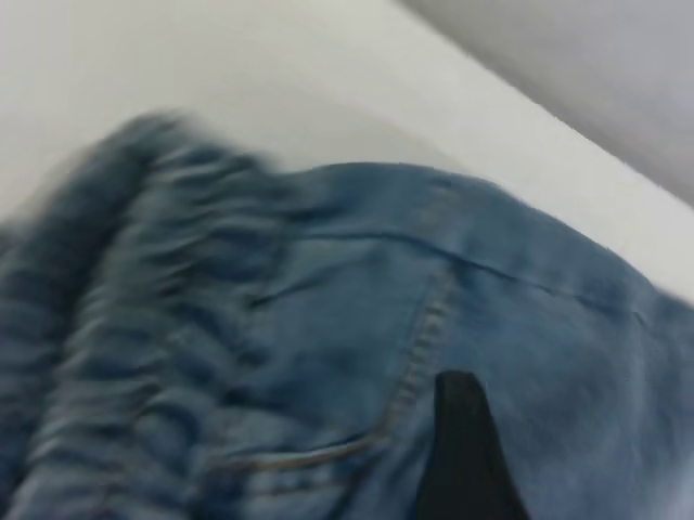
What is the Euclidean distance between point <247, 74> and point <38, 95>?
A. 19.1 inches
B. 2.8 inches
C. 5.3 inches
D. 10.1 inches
B
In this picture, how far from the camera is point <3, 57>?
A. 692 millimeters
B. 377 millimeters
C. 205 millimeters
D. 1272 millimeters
C
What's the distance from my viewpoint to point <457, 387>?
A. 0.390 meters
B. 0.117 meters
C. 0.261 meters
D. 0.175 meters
B
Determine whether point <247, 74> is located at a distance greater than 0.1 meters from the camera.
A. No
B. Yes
B
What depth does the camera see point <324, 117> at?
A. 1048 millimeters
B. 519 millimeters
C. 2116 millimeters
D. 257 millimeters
D
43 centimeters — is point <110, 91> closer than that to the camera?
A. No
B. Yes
B
